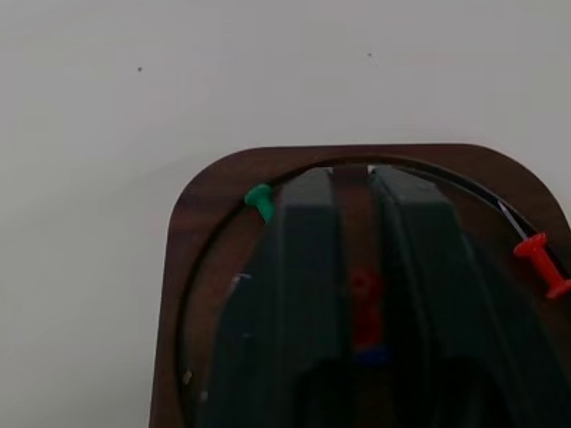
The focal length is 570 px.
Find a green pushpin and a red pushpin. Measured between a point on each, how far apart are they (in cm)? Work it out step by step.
Green pushpin: at (260, 196), depth ≈ 13.7 cm
Red pushpin: at (532, 250), depth ≈ 13.3 cm
Gap in the image plane ≈ 6.5 cm
Depth gap = 13.7 - 13.3 = 0.4 cm
Distance = √(gap in the image plane² + depth gap²) = √(6.5² + 0.4²) = 6.5 cm
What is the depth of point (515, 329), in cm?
6.2
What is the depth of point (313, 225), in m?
0.075
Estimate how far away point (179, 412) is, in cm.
11.1
